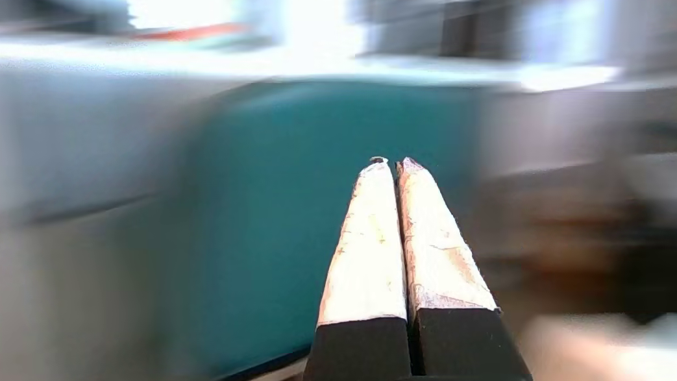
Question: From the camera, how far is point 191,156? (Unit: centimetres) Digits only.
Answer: 31.6

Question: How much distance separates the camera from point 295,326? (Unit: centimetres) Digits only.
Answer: 43.0

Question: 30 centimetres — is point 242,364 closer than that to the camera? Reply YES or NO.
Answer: NO.

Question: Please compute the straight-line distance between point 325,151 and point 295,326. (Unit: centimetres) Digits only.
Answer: 19.0

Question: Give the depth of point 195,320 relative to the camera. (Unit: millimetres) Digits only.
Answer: 379

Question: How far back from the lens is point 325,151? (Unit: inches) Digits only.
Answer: 13.8

